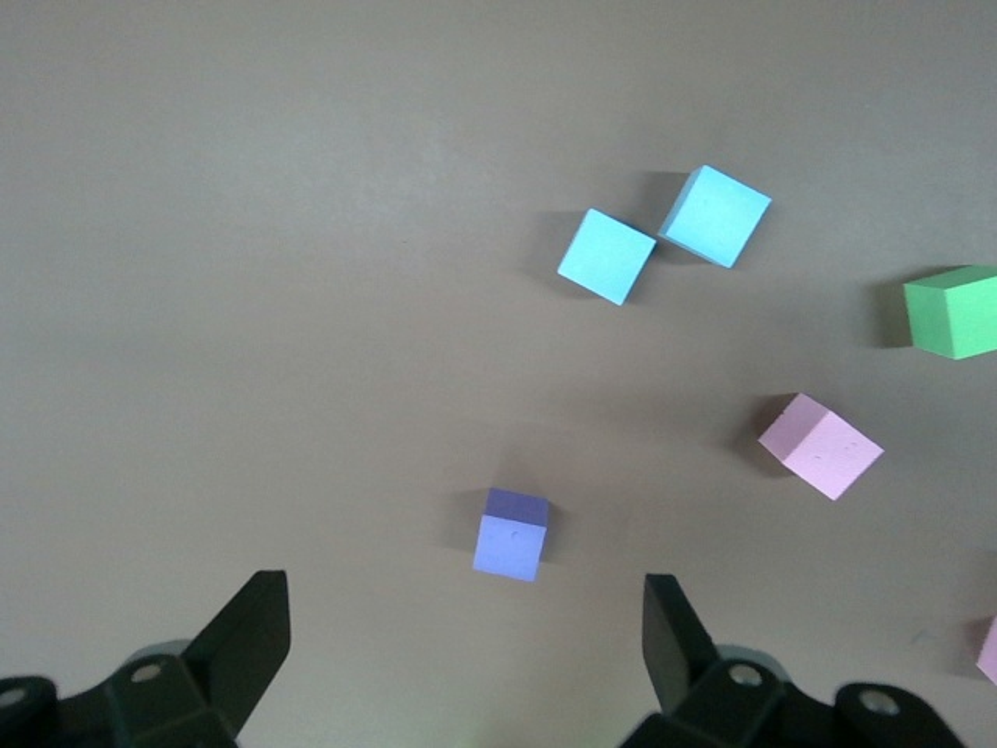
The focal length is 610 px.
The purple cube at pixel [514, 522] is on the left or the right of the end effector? right
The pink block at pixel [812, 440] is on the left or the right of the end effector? right
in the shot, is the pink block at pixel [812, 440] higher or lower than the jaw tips Higher
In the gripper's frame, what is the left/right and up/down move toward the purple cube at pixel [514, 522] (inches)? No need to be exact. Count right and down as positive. (1, 4)
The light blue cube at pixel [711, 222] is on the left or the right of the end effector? right
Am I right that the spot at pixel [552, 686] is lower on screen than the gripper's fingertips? Yes
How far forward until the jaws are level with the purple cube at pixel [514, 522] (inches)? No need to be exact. 15
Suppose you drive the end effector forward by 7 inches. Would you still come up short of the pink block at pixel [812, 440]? Yes
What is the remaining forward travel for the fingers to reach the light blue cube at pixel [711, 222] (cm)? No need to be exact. 34
